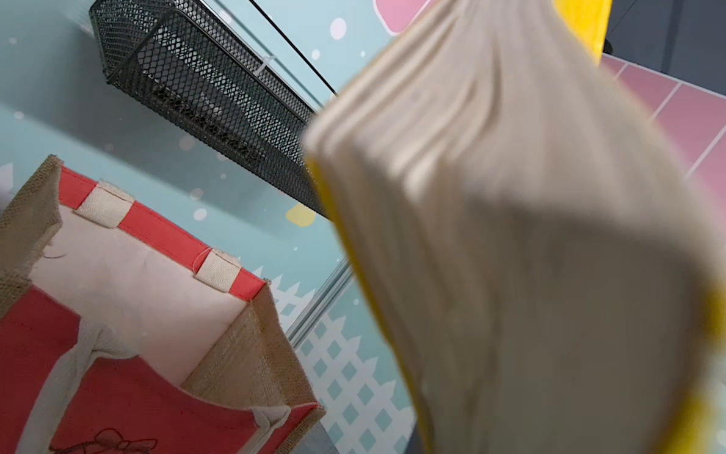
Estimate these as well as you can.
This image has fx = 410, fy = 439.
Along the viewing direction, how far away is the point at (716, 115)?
about 75.4 centimeters
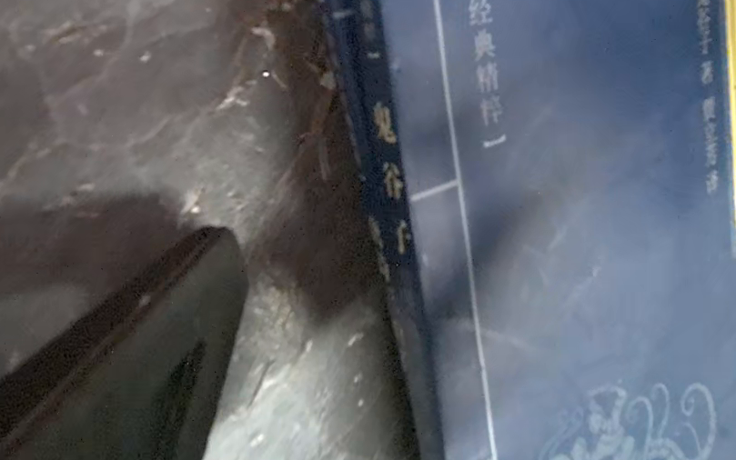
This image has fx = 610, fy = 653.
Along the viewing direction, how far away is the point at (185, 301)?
about 8.5 centimeters
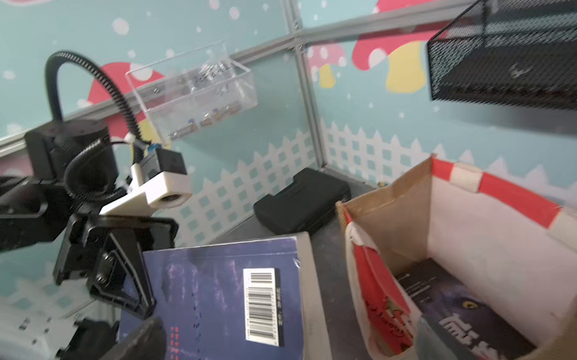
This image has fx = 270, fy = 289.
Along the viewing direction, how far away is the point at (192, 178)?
about 79.5 centimeters
